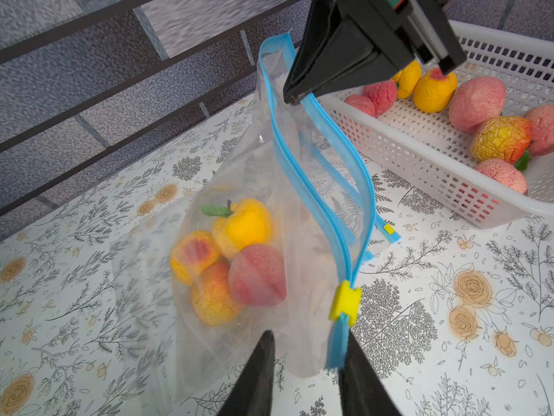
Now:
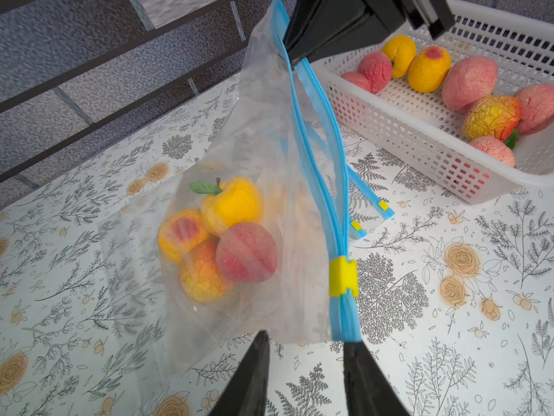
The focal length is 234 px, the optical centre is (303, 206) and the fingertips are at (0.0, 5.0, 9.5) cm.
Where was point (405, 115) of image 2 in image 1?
[409, 139]
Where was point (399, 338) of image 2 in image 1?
[406, 372]
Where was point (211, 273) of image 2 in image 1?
[223, 294]
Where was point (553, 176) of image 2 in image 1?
out of view
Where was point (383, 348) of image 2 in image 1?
[388, 383]
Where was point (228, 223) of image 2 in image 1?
[238, 246]
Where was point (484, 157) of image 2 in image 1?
[490, 183]
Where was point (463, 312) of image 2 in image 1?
[474, 346]
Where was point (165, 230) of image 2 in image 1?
[177, 251]
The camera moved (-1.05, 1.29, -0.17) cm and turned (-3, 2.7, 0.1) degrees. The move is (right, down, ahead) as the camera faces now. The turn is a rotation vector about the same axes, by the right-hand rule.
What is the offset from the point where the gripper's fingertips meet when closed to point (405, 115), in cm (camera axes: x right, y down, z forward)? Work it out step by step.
Match in image 1: (409, 139)
Lens distortion: small, but non-square pixels can throw off triangulation
Estimated depth ≈ 26.8 cm
Right of the camera ≈ 11.7 cm
Down from the camera ≈ -9.8 cm
From the fingertips = (right, down, depth) − fingertips = (11.7, -9.8, 26.8) − (0.0, 5.0, 9.5) = (11.7, -14.8, 17.3) cm
Between the fingers? no
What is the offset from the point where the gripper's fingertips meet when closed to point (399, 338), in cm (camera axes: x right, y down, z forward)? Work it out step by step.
Match in image 1: (406, 372)
Lens distortion: small
Corrected for the turn = (406, 372) rotated by (3, -2.7, -0.1) degrees = (390, 351)
Parallax in y = 351 − 338 = 13 px
Pixels from centre = 351 − 206 = 145 px
Depth = (focal length × move down − pixels from centre × move ahead) / parallax = (234 × 1.29 − 145 × (-0.17)) / 13 = (301.86 − (-24.65)) / 13 = 326.51 / 13 = 25.1 cm
Right of the camera ≈ 10.4 cm
Down from the camera ≈ 13.2 cm
From the fingertips = (right, down, depth) − fingertips = (10.4, 13.2, 25.1) − (0.0, 5.0, 9.5) = (10.4, 8.2, 15.6) cm
Between the fingers? no
